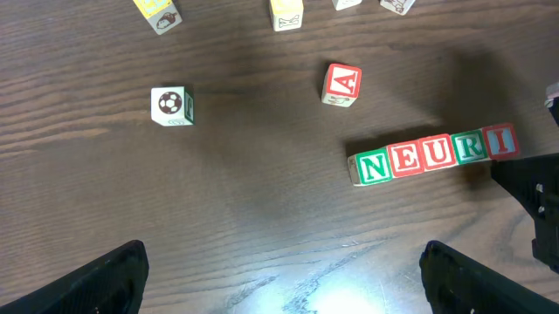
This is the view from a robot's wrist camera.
Input: distance left right from fingers to the football-picture cube at [170, 105]?
Options: 0.099 m left | 0.099 m right
Output: 0.099 m left
Input: What is the forward (approach-axis) distance from the jaw tips to the football-picture cube at [170, 105]?
Options: 0.178 m | 0.119 m | 0.079 m
Output: 0.178 m
